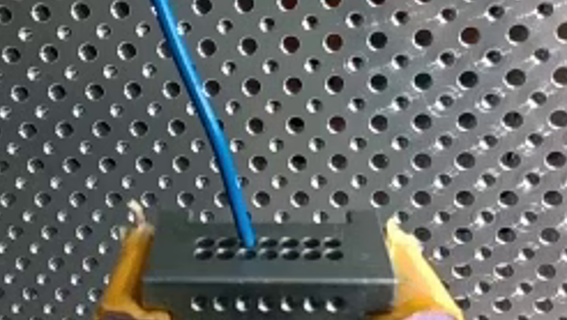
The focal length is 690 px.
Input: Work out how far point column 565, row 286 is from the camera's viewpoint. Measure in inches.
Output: 14.1 in
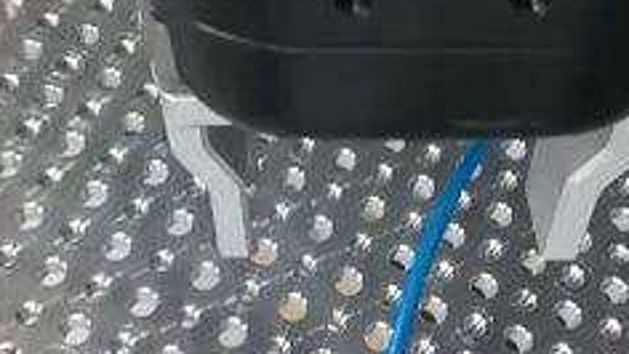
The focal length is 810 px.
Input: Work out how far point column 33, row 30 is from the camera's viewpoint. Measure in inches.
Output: 11.2 in
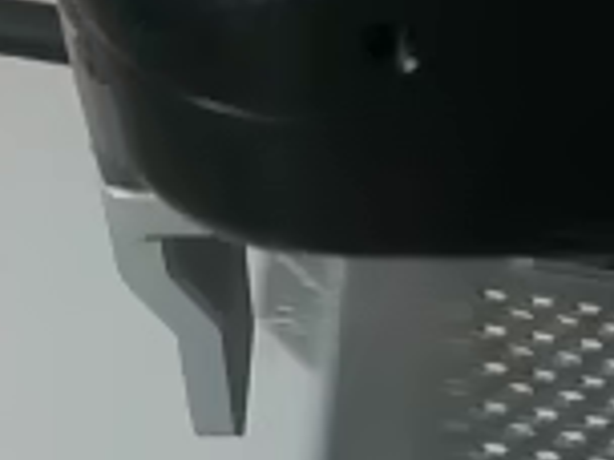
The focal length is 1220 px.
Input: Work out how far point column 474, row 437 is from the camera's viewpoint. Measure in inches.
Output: 17.7 in
